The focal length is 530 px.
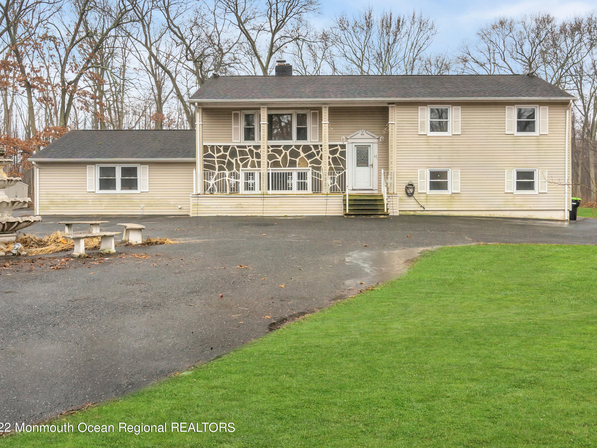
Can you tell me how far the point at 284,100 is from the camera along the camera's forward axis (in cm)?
2247

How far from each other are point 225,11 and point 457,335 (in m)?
35.4

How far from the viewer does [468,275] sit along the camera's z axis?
8.82 m

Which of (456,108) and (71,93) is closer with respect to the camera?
(456,108)

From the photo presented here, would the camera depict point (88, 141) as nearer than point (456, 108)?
No

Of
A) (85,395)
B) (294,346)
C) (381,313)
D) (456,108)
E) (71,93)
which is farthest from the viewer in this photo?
(71,93)

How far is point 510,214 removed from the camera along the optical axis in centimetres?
2273

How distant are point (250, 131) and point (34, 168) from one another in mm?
11800

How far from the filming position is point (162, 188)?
25018 mm

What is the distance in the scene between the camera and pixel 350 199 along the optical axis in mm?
20995

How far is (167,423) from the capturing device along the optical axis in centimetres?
360

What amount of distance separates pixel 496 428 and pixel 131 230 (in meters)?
10.8

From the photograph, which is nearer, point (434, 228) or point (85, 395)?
point (85, 395)

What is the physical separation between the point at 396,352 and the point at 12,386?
335cm

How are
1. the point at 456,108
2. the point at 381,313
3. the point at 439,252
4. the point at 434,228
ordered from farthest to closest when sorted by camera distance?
the point at 456,108
the point at 434,228
the point at 439,252
the point at 381,313

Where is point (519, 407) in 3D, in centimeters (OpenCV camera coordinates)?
(155, 128, 365)

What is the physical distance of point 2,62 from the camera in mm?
32382

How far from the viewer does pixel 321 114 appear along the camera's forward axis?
23.7 meters

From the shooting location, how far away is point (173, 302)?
7.28m

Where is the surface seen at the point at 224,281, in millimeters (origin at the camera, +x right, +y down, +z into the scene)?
(-1205, 936, 8556)

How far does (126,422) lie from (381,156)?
69.0 feet

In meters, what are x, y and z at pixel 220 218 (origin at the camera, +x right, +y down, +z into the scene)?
(-2.96, -0.19, 19.95)

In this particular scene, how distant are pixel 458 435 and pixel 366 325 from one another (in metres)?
2.85
